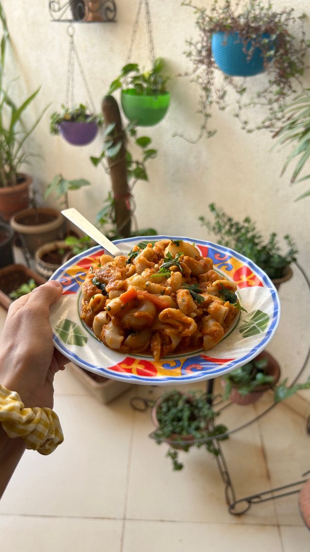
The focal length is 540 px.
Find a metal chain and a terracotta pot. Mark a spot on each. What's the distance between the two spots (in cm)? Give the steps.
Metal chain: pixel (71, 72), depth ≈ 230.2 cm
Terracotta pot: pixel (260, 388), depth ≈ 174.2 cm
Offset across the image ≈ 141.8 cm
Depth offset = 230.2 - 174.2 = 56.0 cm
Distance = sqrt(offset across the image^2 + depth offset^2) = sqrt(141.8^2 + 56.0^2) = 152.5 cm
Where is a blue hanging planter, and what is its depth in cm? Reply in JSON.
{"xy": [236, 55], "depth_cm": 147.4}
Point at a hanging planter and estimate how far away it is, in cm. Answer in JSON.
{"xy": [71, 115], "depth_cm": 209.4}
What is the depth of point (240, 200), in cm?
181.6
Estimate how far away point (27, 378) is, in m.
1.212
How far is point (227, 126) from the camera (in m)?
1.756
